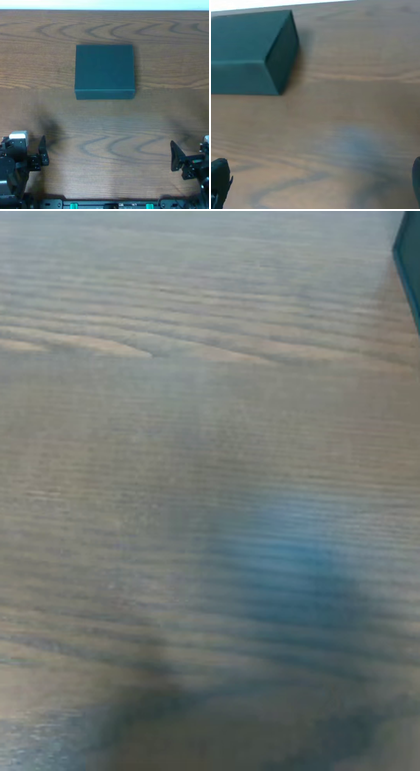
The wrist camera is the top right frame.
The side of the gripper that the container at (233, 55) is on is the left.
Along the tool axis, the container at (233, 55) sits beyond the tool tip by 0.243 meters.
